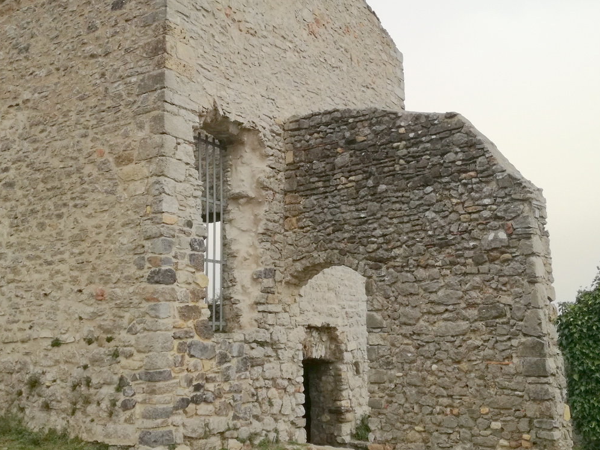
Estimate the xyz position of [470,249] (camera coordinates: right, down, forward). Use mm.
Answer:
(1929, 273, 7805)

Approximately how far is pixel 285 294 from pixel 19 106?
4248 millimetres

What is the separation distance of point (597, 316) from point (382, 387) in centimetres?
303

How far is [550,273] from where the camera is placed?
25.4 ft

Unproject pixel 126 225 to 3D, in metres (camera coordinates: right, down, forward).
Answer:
(-1.92, 0.01, 7.67)

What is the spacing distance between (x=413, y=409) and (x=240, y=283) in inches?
102

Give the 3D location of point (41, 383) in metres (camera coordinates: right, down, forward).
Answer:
(-2.97, 1.82, 8.09)

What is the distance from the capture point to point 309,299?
402 inches

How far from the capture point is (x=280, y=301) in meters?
9.23

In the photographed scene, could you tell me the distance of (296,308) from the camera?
9.57 metres

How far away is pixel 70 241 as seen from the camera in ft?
26.7

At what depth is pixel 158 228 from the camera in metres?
7.44

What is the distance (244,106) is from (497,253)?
3666 millimetres

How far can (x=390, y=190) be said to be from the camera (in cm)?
850

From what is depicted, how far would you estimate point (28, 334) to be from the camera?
8.35 metres

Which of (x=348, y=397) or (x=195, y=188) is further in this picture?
(x=348, y=397)

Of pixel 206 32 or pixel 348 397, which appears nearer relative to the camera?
pixel 206 32

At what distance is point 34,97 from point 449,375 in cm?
613

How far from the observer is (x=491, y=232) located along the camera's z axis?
7680mm

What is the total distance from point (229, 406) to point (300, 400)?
5.00 ft
